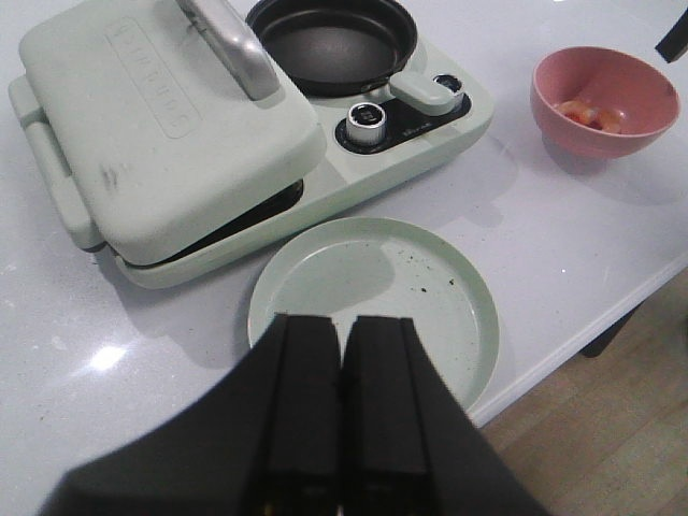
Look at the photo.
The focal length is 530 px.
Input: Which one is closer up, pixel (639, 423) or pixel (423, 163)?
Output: pixel (423, 163)
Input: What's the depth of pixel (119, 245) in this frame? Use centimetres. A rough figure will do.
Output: 34
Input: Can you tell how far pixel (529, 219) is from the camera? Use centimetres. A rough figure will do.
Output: 48
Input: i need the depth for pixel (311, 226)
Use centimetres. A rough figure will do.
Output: 44
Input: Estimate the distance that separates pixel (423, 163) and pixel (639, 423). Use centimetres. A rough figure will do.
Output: 103
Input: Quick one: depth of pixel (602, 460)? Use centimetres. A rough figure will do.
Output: 111
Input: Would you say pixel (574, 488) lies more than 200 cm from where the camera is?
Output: No
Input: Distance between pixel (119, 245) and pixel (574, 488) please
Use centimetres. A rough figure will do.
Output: 109
